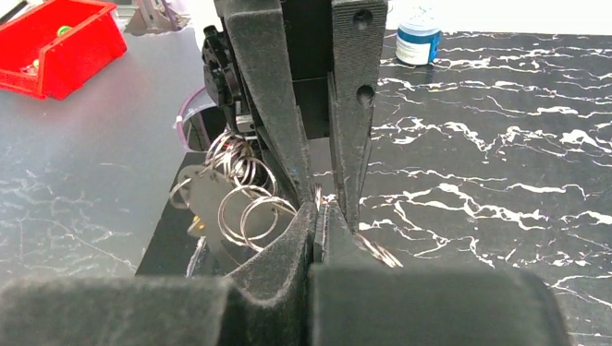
Operator: What depth does the camera see the surface at [268, 43] at?
Robot: 158 mm.
Operator: What depth does the camera see the surface at [589, 229] at?
Robot: 390 mm.
Operator: What depth does the camera see the surface at [425, 31] at?
Robot: 564 mm.
Operator: What depth does the camera see the surface at [261, 272] at?
Robot: 83 mm.
Operator: What depth does the camera see the surface at [38, 17] at?
Robot: 662 mm.
Operator: What depth does the camera see the surface at [105, 72] at?
Robot: 655 mm.
Operator: How far from the camera would you say the surface at [527, 182] is?
Robot: 437 mm.
